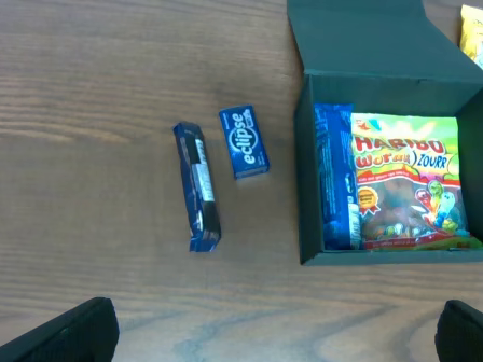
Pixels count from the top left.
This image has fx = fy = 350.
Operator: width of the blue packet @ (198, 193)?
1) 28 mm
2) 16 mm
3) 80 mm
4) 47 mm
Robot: 1
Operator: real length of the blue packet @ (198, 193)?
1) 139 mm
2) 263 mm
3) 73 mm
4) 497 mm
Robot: 1
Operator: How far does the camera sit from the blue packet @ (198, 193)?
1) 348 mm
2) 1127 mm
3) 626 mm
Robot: 1
